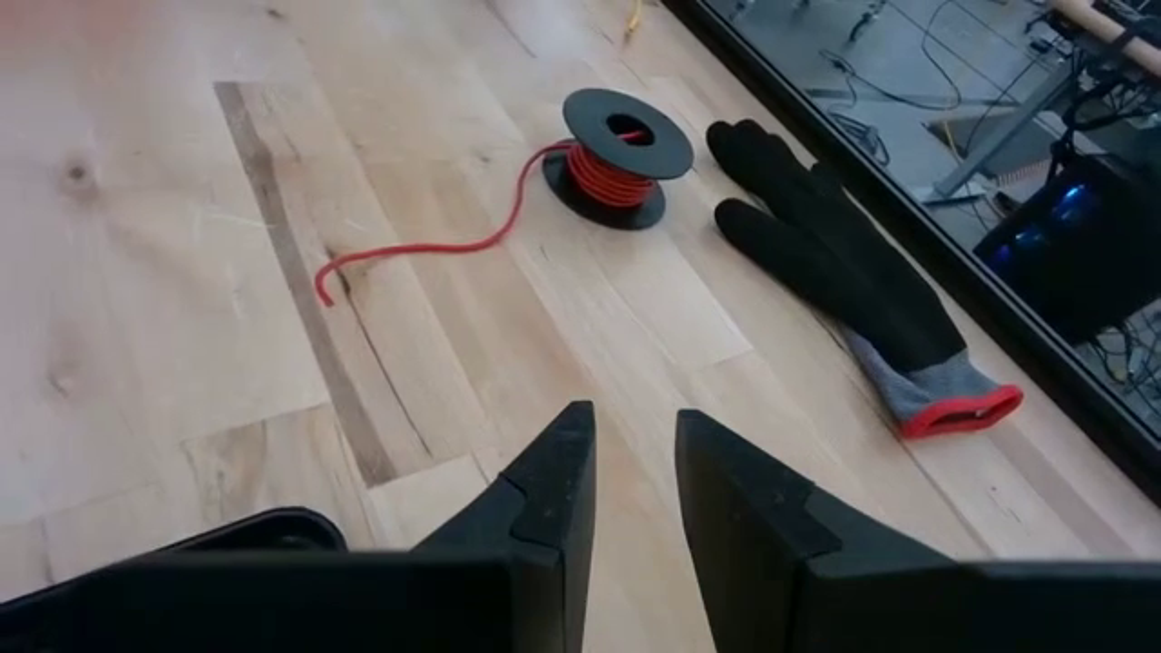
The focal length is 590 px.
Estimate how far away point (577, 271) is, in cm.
25.7
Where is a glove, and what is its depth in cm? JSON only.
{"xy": [820, 245], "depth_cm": 30.9}
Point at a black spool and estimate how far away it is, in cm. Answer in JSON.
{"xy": [606, 115], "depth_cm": 28.4}
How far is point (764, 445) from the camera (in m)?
0.234
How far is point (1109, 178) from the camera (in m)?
1.829
